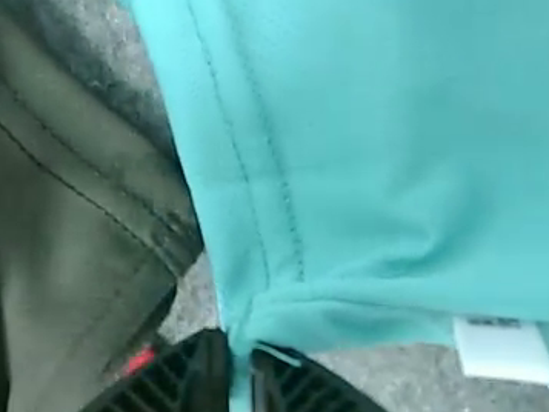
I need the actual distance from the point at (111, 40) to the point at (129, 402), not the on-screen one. Roughly 7.0 cm.
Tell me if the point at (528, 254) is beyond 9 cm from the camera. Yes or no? Yes.
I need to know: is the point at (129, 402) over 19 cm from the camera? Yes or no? No.
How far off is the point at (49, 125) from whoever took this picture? Roughly 13.7 cm.
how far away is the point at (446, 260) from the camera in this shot Roughly 12.7 cm.
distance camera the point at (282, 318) Roughly 12.7 cm.
